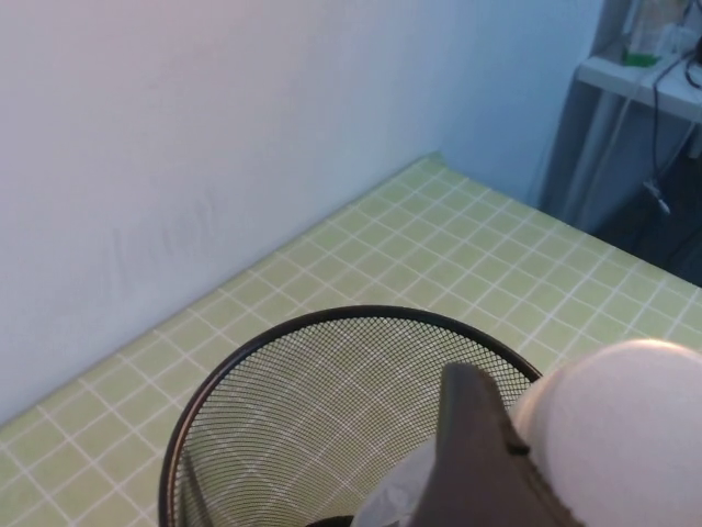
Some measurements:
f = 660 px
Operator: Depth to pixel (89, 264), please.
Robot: Around 649 mm.
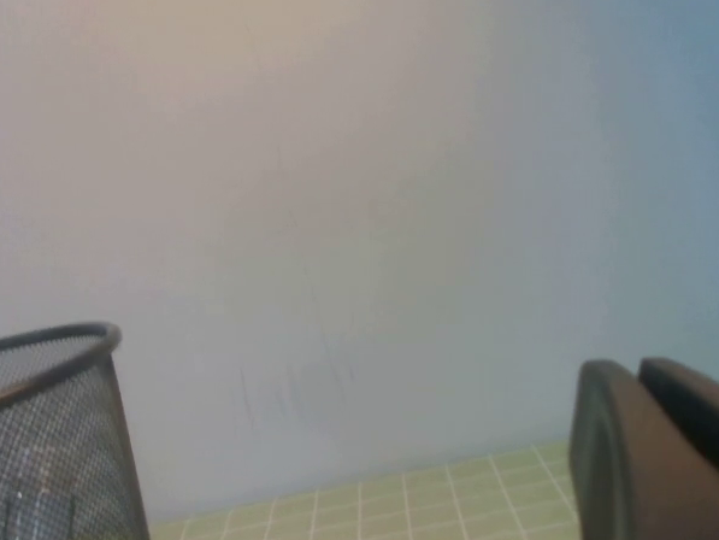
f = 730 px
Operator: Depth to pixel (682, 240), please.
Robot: Around 733 mm.
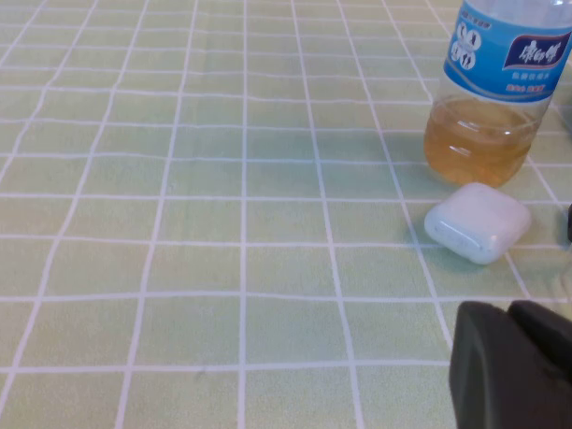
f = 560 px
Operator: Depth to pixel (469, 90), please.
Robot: Around 310 mm.
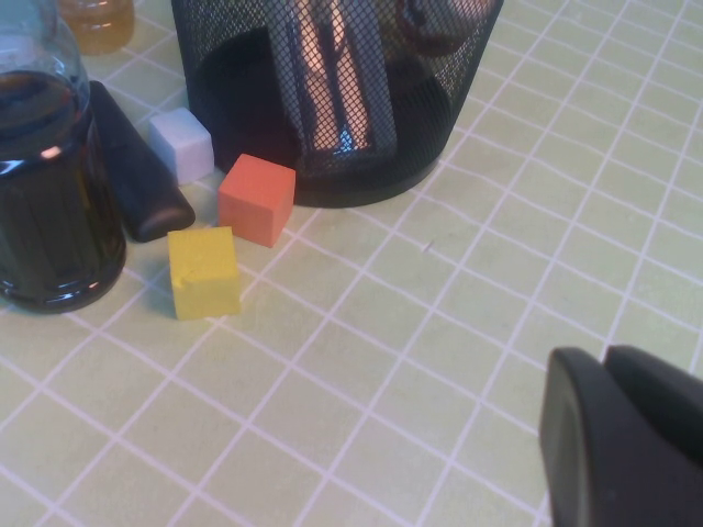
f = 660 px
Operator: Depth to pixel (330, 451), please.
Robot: Around 338 mm.
